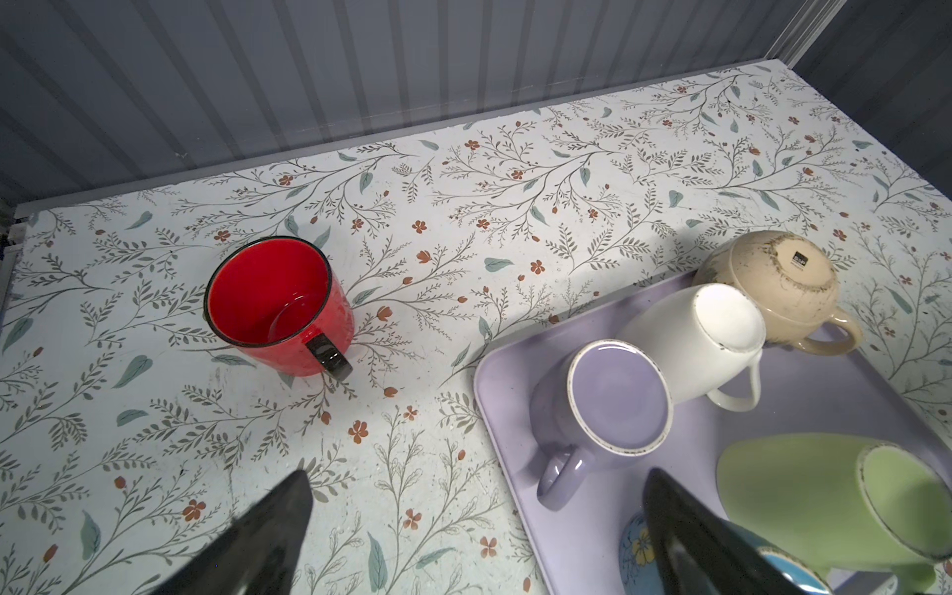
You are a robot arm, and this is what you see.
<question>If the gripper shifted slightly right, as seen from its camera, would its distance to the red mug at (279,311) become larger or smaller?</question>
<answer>larger</answer>
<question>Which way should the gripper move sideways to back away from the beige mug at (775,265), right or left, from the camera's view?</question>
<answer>left</answer>
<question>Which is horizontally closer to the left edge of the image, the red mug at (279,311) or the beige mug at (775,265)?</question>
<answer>the red mug</answer>
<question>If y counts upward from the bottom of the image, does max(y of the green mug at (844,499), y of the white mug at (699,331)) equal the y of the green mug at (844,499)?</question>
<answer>no</answer>
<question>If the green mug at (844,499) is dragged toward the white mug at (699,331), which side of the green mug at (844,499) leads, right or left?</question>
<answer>left</answer>
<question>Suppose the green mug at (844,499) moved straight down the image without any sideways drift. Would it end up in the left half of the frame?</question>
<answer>no</answer>
